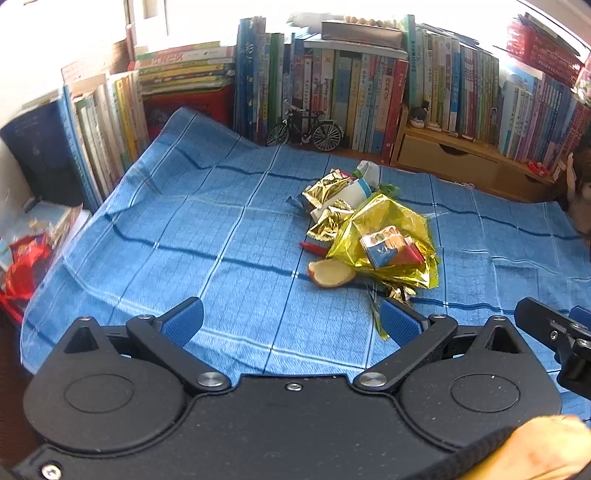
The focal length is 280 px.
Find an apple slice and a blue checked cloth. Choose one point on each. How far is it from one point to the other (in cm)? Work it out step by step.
Apple slice: pixel (329, 272), depth ≈ 35.6 cm
Blue checked cloth: pixel (200, 219), depth ≈ 43.2 cm
Difference in the image plane ≈ 21.1 cm
Depth difference = 43.2 - 35.6 = 7.6 cm
Distance = sqrt(difference in the image plane^2 + depth difference^2) = sqrt(21.1^2 + 7.6^2) = 22.4 cm
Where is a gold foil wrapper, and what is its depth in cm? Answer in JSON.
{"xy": [380, 212], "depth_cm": 36.6}
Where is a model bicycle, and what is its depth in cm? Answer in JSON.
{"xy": [325, 134], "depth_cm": 58.0}
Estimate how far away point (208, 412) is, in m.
0.048
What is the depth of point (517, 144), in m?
0.446
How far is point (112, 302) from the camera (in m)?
0.318
